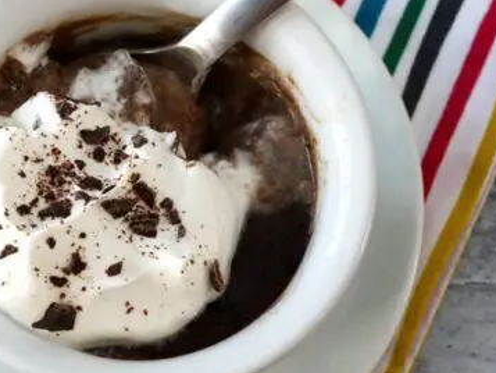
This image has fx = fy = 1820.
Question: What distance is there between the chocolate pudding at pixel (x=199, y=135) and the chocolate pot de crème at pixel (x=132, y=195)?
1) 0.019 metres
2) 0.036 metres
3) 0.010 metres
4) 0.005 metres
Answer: 2)

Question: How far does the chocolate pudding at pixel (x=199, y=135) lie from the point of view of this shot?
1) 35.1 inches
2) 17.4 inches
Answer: 2)

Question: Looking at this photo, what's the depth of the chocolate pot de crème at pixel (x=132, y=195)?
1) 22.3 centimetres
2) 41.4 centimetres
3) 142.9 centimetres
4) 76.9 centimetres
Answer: 2)

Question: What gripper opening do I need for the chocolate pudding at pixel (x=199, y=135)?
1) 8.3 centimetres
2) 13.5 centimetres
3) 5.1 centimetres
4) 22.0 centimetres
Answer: 1)

